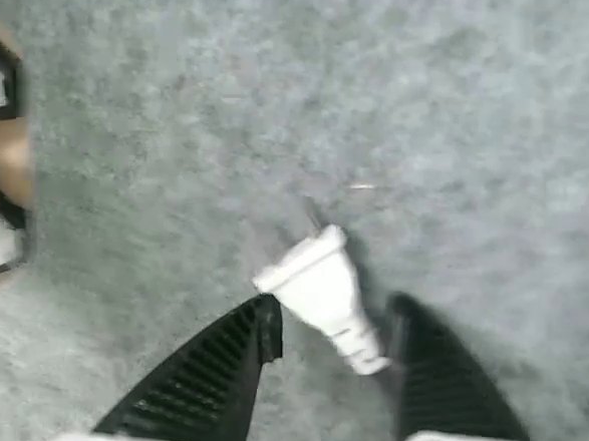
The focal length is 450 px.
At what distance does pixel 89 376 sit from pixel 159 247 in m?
0.07

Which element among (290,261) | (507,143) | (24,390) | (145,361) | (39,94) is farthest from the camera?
(24,390)

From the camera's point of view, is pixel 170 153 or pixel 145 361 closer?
pixel 170 153

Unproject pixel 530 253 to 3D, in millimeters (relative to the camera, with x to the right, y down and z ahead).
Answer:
(53, 7, 100)

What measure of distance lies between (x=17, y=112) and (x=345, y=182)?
0.11 m

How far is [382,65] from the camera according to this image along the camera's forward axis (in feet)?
0.33

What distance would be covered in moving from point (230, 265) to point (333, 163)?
46mm

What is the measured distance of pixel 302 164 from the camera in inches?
4.54

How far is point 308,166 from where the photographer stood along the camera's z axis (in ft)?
0.38

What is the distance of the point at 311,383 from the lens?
0.451 feet

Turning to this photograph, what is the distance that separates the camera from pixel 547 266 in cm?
10.0

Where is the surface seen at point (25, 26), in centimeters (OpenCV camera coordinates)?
(-7.8, -5.7, 13.6)

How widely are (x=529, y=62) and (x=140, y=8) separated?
0.09 m

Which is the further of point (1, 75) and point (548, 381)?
point (1, 75)

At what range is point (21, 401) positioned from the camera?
207mm

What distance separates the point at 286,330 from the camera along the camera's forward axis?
134mm

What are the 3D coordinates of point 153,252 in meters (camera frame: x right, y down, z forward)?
(-0.045, 0.010, 0.145)

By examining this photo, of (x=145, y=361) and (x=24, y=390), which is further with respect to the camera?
(x=24, y=390)

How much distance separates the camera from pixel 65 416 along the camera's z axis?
0.20 meters

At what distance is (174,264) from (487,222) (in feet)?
0.30

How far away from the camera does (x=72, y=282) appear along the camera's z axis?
165mm

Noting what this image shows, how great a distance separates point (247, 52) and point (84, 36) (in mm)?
50

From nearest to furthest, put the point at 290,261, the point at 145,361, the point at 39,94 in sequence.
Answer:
the point at 290,261 < the point at 39,94 < the point at 145,361
